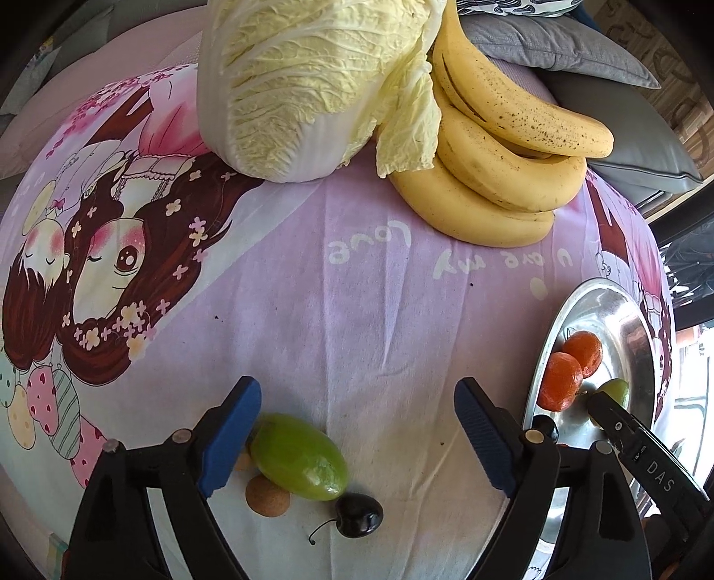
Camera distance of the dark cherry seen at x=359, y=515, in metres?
About 0.112 m

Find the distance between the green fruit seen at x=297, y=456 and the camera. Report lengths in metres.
About 0.105 m

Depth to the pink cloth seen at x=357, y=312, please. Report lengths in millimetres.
About 150 mm

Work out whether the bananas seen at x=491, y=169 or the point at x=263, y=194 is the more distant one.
The point at x=263, y=194

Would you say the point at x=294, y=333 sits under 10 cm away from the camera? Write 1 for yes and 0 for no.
0

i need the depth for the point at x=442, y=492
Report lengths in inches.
About 5.2 in

